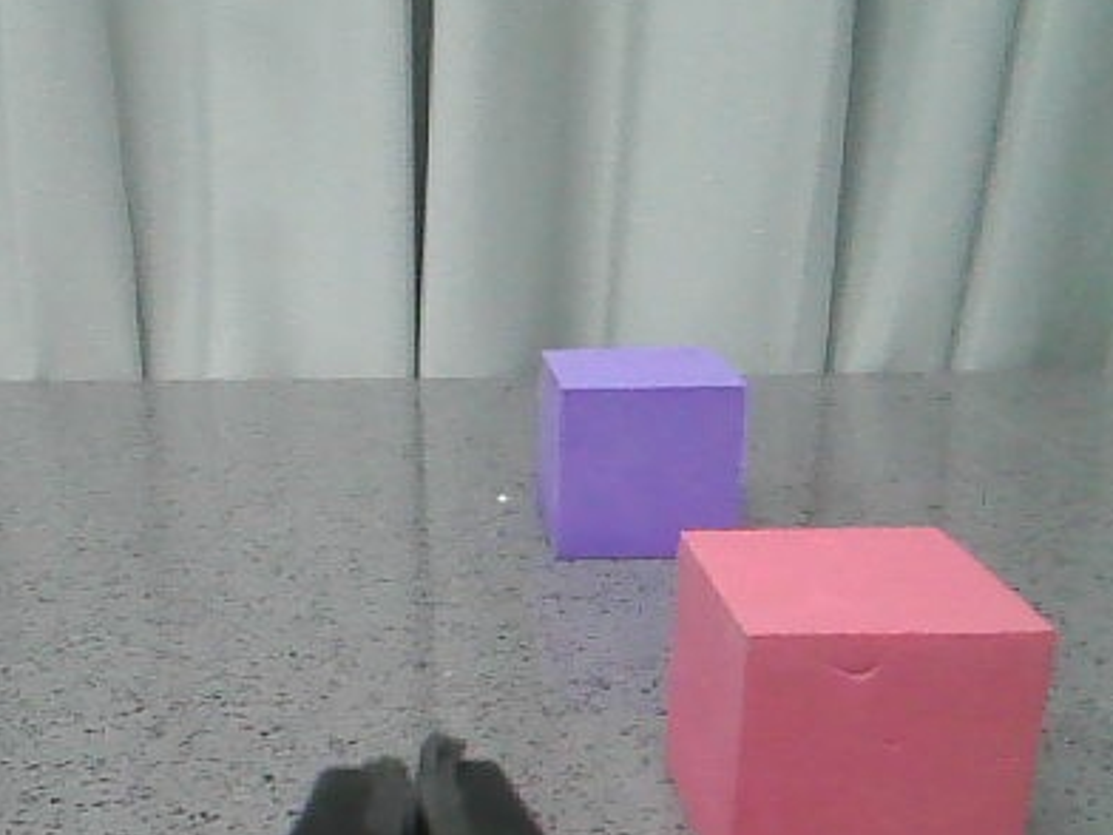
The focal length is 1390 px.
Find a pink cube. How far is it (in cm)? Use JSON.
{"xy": [856, 668], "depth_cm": 26.7}
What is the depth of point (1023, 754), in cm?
27.3
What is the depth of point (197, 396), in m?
0.691
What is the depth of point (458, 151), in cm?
67.6
